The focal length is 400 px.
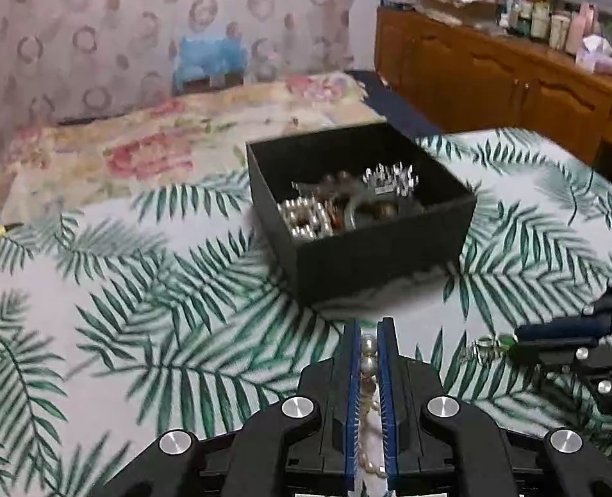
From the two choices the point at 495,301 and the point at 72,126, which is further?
the point at 72,126

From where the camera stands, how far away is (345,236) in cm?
22.0

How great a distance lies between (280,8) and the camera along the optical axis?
1.810 metres

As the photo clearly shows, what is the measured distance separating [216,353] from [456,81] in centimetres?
174.8

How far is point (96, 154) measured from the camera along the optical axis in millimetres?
1075

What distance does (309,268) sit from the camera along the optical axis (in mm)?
228

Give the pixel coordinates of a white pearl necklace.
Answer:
[367, 385]

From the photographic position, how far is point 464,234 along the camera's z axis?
0.860 feet

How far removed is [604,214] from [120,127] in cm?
135.0

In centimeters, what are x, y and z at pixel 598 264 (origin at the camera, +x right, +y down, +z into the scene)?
(24.4, 1.6, 26.5)

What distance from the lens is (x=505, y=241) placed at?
29.2cm

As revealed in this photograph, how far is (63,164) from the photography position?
102.6cm

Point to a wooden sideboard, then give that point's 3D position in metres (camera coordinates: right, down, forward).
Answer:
(530,91), at (0.820, -0.587, 1.209)

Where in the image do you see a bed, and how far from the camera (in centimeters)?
[146,142], 110.5 centimeters

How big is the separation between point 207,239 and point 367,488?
0.698 feet

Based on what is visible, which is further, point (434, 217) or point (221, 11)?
point (221, 11)

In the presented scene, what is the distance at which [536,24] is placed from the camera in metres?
1.351

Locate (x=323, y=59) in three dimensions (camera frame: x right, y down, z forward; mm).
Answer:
(70, -1053, 2035)

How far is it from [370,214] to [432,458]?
23.4cm

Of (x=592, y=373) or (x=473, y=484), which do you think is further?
(x=592, y=373)
